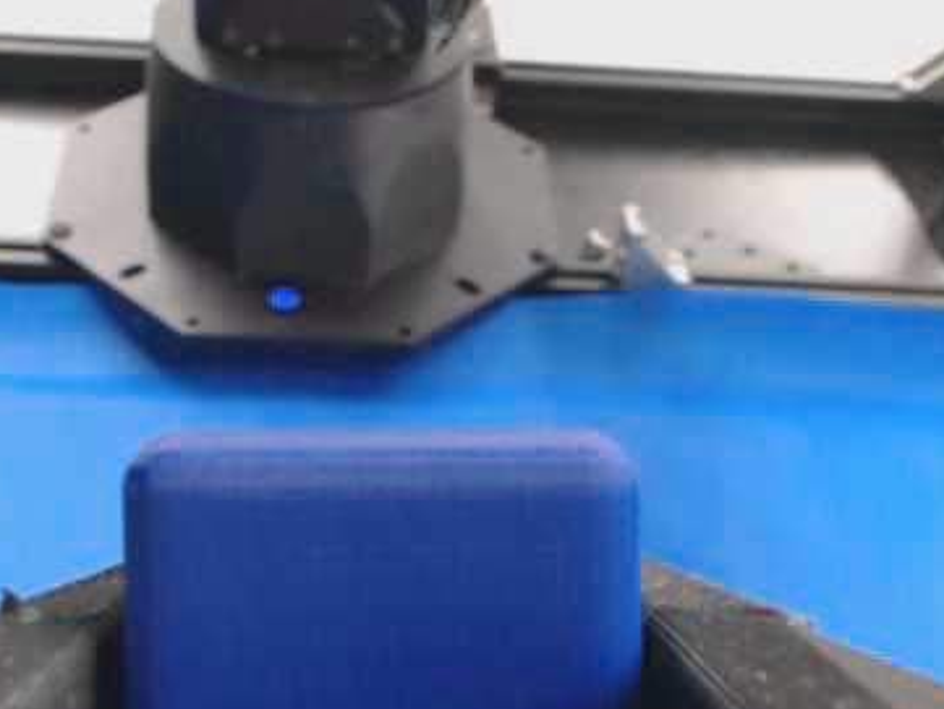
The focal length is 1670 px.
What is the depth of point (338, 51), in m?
0.60
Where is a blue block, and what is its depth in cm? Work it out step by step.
Location: (380, 665)
Endpoints: (129, 685), (636, 682)
Size in pixels = sqrt((636 - 129)^2 + (685 - 682)^2) = 507 px
Physical size: about 4.2 cm
Distance = focal length * physical size / size in pixels = 1670 * 4.2 / 507 = 13.8 cm
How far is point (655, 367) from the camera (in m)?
0.63
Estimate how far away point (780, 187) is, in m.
0.75
